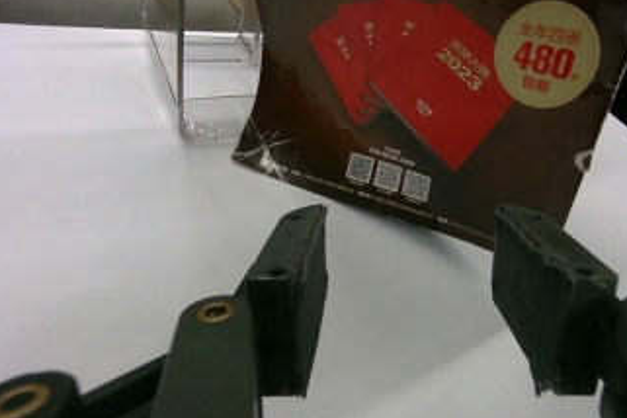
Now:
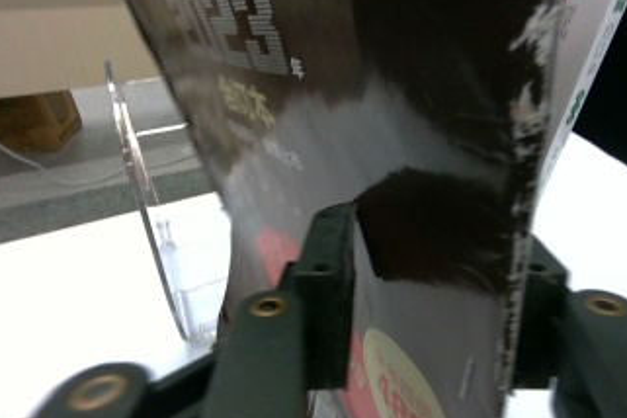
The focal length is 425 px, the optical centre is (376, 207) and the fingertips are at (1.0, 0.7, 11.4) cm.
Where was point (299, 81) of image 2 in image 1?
out of view
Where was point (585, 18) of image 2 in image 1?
out of view
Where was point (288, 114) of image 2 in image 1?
out of view
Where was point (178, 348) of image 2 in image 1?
[170, 144]
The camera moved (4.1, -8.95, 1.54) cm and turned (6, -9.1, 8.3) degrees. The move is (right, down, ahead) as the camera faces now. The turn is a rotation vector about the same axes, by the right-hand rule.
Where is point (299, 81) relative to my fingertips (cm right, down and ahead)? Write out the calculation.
In image 1: out of view, so can't triangulate
Estimated depth ≈ 12.0 cm
Right of the camera = (x − centre x) × depth / focal length = (299 − 376) × 12.0 / 425 = -2.2 cm
Down from the camera = (y − centre y) × depth / focal length = (81 − 207) × 12.0 / 425 = -3.6 cm
Offset = (right, down, depth) − fingertips = (-2.2, -3.6, 12.0) − (1.0, 0.7, 11.4) = (-3.2, -4.3, 0.6) cm
Is that point where the fingertips would close? no
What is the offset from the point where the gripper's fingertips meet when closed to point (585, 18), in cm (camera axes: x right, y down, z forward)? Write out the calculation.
In image 1: out of view, so can't triangulate
Estimated depth ≈ 21.7 cm
Right of the camera = (x − centre x) × depth / focal length = (585 − 376) × 21.7 / 425 = 10.7 cm
Down from the camera = (y − centre y) × depth / focal length = (18 − 207) × 21.7 / 425 = -9.7 cm
Offset = (right, down, depth) − fingertips = (10.7, -9.7, 21.7) − (1.0, 0.7, 11.4) = (9.7, -10.4, 10.3) cm
Is that point where the fingertips would close? no
